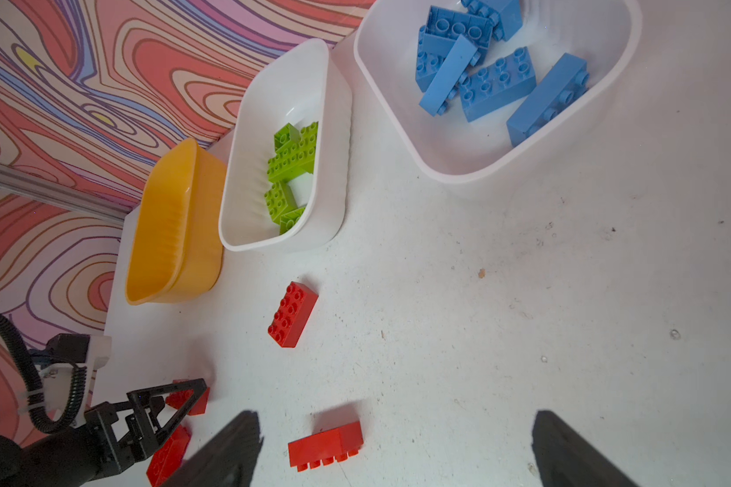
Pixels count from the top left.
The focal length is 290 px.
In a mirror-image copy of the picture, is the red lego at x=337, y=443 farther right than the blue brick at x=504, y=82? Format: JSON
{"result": "yes"}

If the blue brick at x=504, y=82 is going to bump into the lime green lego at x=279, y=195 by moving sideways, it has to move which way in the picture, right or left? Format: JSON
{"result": "left"}

